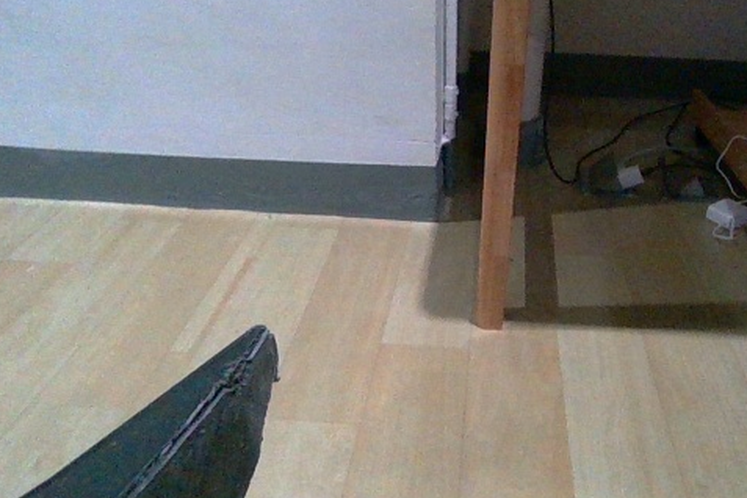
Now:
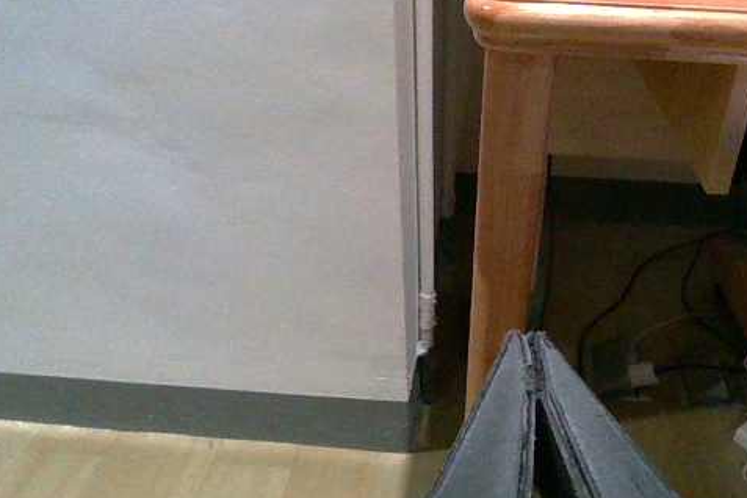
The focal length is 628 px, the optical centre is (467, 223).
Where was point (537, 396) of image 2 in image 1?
on the gripper
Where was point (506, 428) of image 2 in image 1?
on the gripper
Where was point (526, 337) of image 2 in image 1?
on the gripper
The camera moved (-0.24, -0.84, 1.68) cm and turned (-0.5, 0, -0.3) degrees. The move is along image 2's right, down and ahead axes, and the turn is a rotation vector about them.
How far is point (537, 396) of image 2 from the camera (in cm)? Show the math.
In image 1: it moves with the camera, so can't triangulate
Estimated depth ≈ 8.2 cm
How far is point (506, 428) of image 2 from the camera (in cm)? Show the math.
In image 1: it moves with the camera, so can't triangulate
Estimated depth ≈ 7.6 cm
